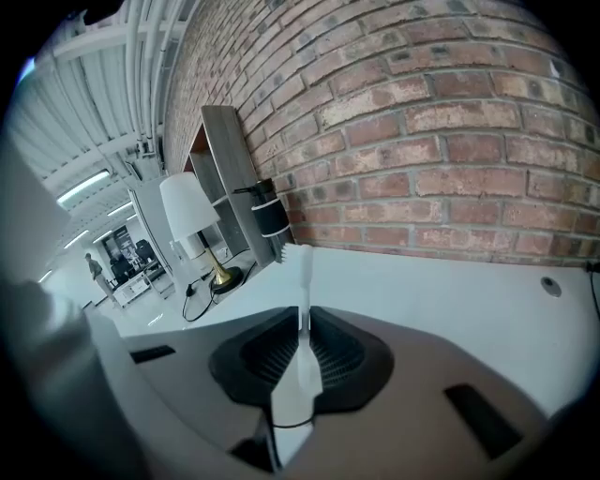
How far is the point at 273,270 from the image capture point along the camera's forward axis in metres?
0.423

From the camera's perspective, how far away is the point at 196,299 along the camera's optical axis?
1.355ft

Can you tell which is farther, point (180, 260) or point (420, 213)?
point (180, 260)

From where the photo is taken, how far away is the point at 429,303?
0.605ft

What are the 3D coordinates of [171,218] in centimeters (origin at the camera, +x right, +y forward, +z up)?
(-37.5, 31.5, 5.6)

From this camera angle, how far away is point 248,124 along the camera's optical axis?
15.51 inches

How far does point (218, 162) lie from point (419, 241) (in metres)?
0.587

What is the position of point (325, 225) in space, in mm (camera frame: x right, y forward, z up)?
(65, 414, 39)

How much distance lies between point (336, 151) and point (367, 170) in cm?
8.3

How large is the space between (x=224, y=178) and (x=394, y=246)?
520 millimetres

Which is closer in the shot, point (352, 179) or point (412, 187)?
point (412, 187)

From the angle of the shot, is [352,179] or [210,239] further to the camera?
[210,239]

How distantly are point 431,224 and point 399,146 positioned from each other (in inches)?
6.59

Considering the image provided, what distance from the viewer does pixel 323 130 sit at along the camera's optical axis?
281mm

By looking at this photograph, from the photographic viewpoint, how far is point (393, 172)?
240mm

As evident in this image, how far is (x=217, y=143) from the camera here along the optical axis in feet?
1.193

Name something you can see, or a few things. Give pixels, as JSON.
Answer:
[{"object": "white plastic toothbrush", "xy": [305, 277]}]

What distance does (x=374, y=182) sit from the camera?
27.4 centimetres
